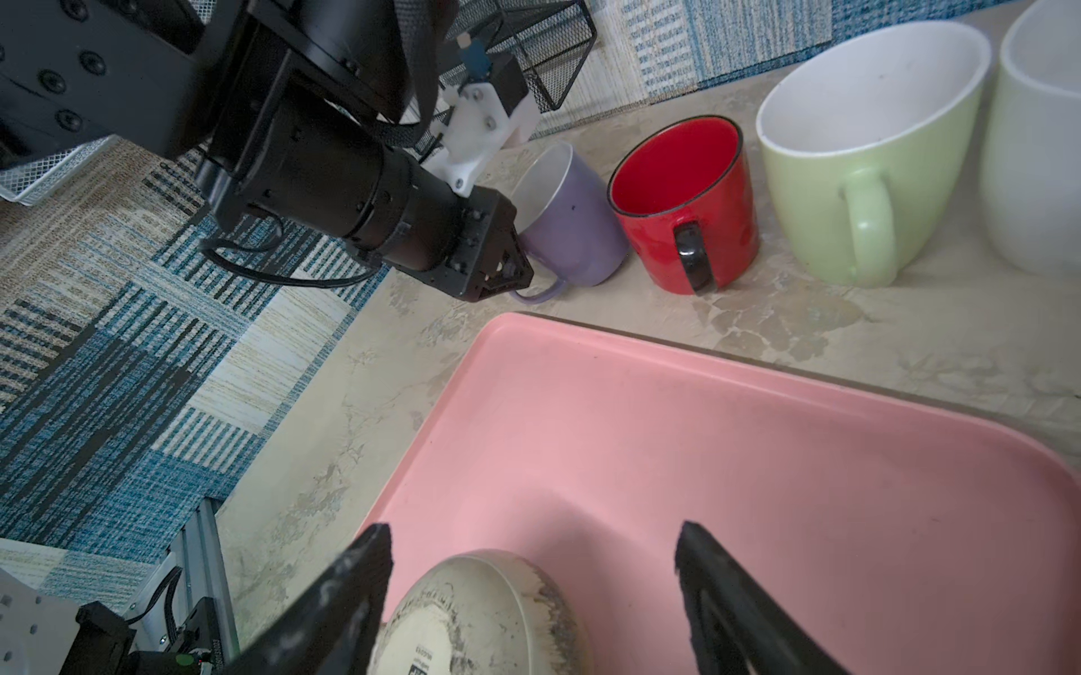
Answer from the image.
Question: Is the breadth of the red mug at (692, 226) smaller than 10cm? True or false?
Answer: true

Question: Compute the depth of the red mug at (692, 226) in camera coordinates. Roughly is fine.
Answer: 9in

